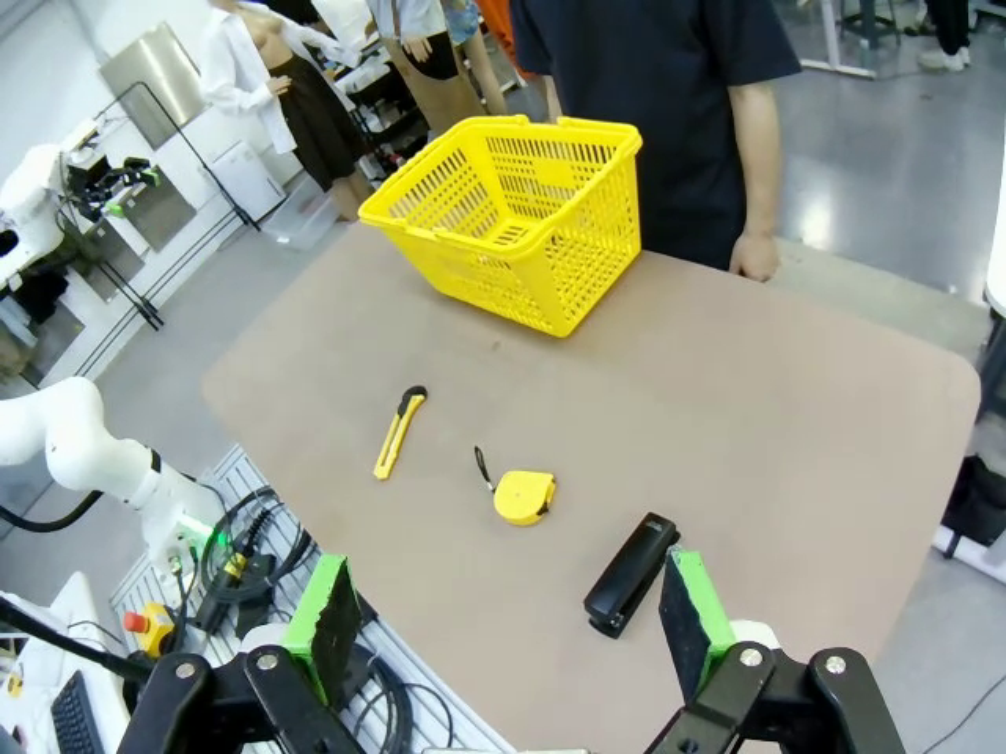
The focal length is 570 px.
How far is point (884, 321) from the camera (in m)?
1.587
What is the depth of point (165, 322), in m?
3.568
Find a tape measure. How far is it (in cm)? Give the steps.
Location: (519, 497)
Edges: (499, 514), (515, 470)
Span in the image = √((515 − 499)² + (514 − 470)²) = 47 px
Physical span ≈ 5.2 cm
Distance = focal length × physical span ÷ span in the image = 570 × 5.2 ÷ 47 = 63.1 cm
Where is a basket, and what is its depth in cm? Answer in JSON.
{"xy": [511, 220], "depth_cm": 93.9}
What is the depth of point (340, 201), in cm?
246.8
